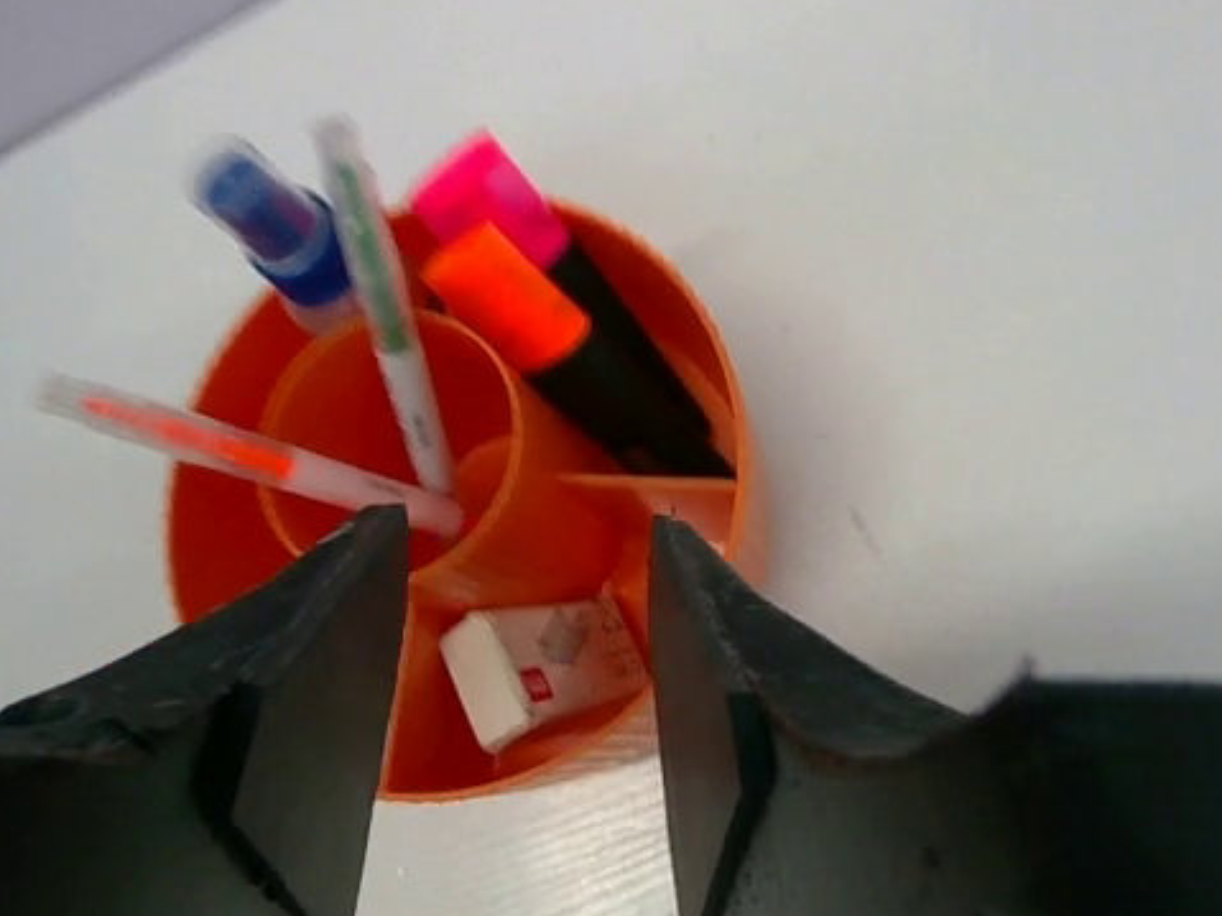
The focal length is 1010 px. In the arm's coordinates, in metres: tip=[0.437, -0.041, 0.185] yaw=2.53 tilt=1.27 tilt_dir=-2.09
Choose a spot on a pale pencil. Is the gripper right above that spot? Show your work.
Pale pencil: at (386, 325)
Where the gripper would land: (705, 682)
Error right in the picture: about -0.044 m
Error up in the picture: about 0.059 m
Picture right, in the arm's axes = (cos(yaw), sin(yaw)) = (cos(2.53), sin(2.53)) = (-0.819, 0.574)
Picture up, in the arm's axes = (-sin(yaw), cos(yaw)) = (-0.574, -0.819)
Move = error right * picture right + error up * picture up = -0.044 * (-0.819, 0.574) + 0.059 * (-0.574, -0.819) = (0.002, -0.074) m
Target = tip + move = (0.437, -0.041) + (0.002, -0.074) = (0.439, -0.115) m
Length of the move = sqrt(0.002^2 + (-0.074)^2) = 0.074 m
Lined up (within 0.02 m)? 0.074 >= 0.02, so no
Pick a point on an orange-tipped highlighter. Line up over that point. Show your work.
Orange-tipped highlighter: at (503, 294)
Where the gripper would land: (705, 682)
Error right in the picture: about -0.025 m
Error up in the picture: about 0.075 m
Picture right, in the arm's axes = (cos(yaw), sin(yaw)) = (cos(2.53), sin(2.53)) = (-0.819, 0.574)
Picture up, in the arm's axes = (-sin(yaw), cos(yaw)) = (-0.574, -0.819)
Move = error right * picture right + error up * picture up = -0.025 * (-0.819, 0.574) + 0.075 * (-0.574, -0.819) = (-0.023, -0.076) m
Target = tip + move = (0.437, -0.041) + (-0.023, -0.076) = (0.414, -0.117) m
Length of the move = sqrt((-0.023)^2 + (-0.076)^2) = 0.079 m
Lined up to begin with (within 0.02 m)? 0.079 >= 0.02, so no
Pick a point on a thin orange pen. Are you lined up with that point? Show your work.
Thin orange pen: at (195, 445)
Where the gripper would land: (705, 682)
Error right in the picture: about -0.076 m
Error up in the picture: about 0.031 m
Picture right, in the arm's axes = (cos(yaw), sin(yaw)) = (cos(2.53), sin(2.53)) = (-0.819, 0.574)
Picture up, in the arm's axes = (-sin(yaw), cos(yaw)) = (-0.574, -0.819)
Move = error right * picture right + error up * picture up = -0.076 * (-0.819, 0.574) + 0.031 * (-0.574, -0.819) = (0.044, -0.069) m
Target = tip + move = (0.437, -0.041) + (0.044, -0.069) = (0.481, -0.110) m
Length of the move = sqrt(0.044^2 + (-0.069)^2) = 0.082 m
Lined up (within 0.02 m)? 0.082 >= 0.02, so no
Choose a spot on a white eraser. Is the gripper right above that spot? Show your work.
White eraser: at (539, 669)
Where the gripper would land: (705, 682)
Error right in the picture: about -0.029 m
Error up in the picture: about -0.004 m
Picture right, in the arm's axes = (cos(yaw), sin(yaw)) = (cos(2.53), sin(2.53)) = (-0.819, 0.574)
Picture up, in the arm's axes = (-sin(yaw), cos(yaw)) = (-0.574, -0.819)
Move = error right * picture right + error up * picture up = -0.029 * (-0.819, 0.574) + (-0.004) * (-0.574, -0.819) = (0.026, -0.013) m
Target = tip + move = (0.437, -0.041) + (0.026, -0.013) = (0.463, -0.054) m
Length of the move = sqrt(0.026^2 + (-0.013)^2) = 0.029 m
Lined up (within 0.02 m)? 0.029 >= 0.02, so no
